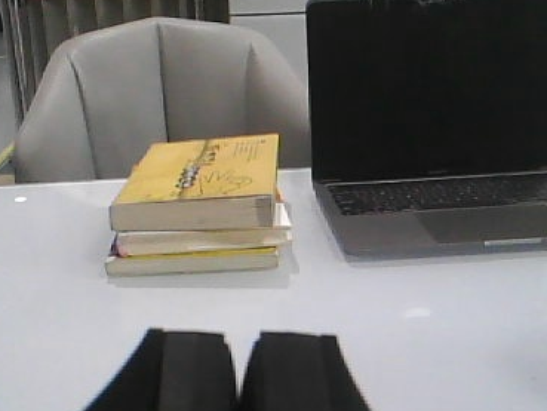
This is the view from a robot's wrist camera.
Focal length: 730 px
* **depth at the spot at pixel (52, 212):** 0.808 m
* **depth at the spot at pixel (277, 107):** 1.150 m
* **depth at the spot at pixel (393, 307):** 0.572 m
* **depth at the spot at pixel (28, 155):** 1.046 m
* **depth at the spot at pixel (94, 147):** 1.147 m
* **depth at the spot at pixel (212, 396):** 0.096 m
